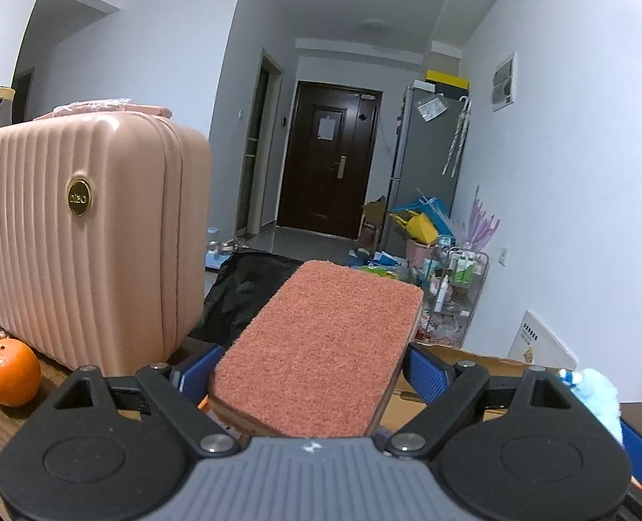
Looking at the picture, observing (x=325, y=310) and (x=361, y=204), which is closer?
(x=325, y=310)

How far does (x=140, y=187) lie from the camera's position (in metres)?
0.195

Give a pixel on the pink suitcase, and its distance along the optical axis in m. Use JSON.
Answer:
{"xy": [84, 247], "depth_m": 0.188}

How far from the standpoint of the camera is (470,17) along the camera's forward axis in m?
2.056

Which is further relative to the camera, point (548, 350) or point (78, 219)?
point (548, 350)

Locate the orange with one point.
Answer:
(10, 371)

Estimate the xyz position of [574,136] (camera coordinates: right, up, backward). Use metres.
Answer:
(0.976, 0.481, -0.905)

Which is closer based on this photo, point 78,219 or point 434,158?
point 78,219

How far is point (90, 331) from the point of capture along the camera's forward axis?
207 millimetres

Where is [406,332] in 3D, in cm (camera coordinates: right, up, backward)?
(3.8, -3.1, -13.8)

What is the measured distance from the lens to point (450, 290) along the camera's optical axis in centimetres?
177.2

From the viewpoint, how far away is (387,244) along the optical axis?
9.254 ft

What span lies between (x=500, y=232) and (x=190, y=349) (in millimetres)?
1698

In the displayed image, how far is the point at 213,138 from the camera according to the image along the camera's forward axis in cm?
239.0

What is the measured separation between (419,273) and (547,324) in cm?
127.1

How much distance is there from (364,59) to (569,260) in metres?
4.029

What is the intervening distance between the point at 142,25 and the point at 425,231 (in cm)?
305.6

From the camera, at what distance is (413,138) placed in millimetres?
2545

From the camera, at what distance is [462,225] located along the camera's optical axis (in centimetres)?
227.0

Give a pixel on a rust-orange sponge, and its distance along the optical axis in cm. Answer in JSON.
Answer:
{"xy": [320, 352], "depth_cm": 13.1}
